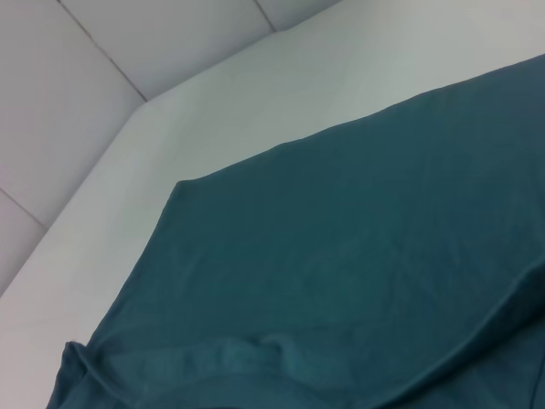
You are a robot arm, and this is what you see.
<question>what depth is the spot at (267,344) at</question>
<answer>About 0.429m.</answer>
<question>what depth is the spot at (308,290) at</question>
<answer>About 0.446m.</answer>
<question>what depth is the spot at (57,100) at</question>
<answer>About 1.069m.</answer>
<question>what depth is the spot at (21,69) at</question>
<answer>About 1.022m.</answer>
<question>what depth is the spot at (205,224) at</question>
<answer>About 0.638m.</answer>
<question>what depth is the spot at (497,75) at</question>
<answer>About 0.498m.</answer>
